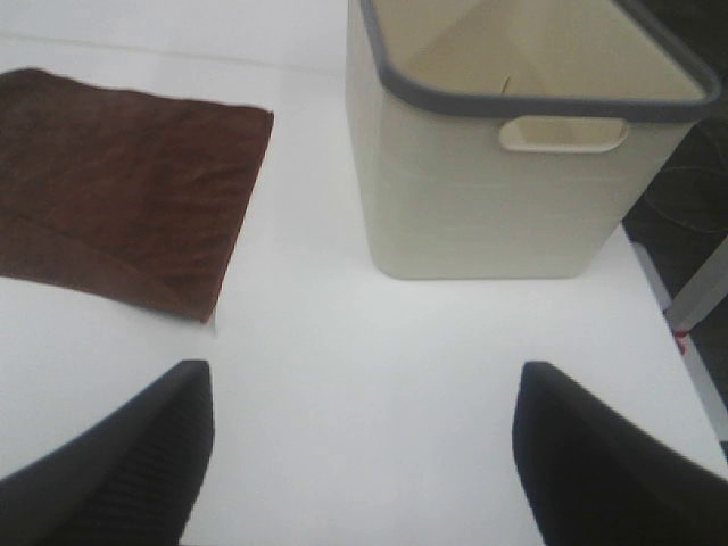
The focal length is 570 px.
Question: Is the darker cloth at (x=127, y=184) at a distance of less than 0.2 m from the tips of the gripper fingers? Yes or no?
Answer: no

